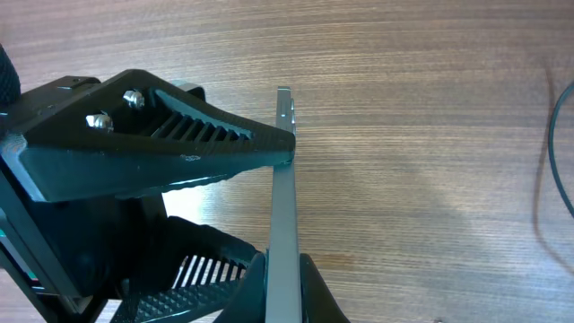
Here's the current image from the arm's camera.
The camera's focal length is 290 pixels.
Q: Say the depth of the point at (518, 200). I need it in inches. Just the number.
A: 11.7
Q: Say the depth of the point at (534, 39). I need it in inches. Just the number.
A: 13.0
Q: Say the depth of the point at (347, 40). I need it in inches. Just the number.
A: 14.2
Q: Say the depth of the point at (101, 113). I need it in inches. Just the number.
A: 3.7
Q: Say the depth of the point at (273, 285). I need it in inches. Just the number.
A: 2.8
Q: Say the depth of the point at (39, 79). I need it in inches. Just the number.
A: 16.2
